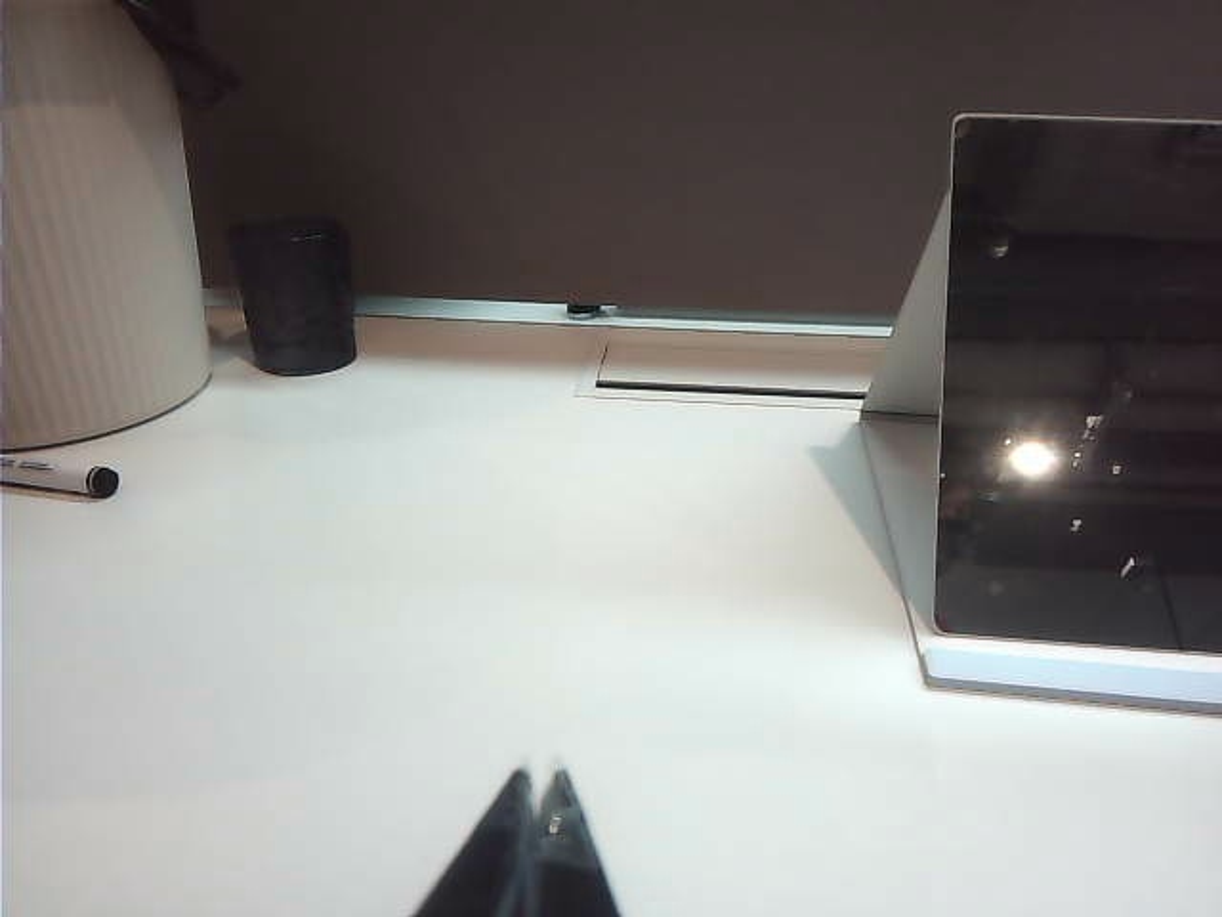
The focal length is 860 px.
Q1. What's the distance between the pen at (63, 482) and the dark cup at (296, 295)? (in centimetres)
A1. approx. 20.6 centimetres

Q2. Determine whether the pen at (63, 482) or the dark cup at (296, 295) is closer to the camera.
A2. the pen

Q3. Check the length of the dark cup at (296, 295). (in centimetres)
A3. approx. 11.1 centimetres

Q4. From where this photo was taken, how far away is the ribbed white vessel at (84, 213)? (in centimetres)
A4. approx. 48.3 centimetres

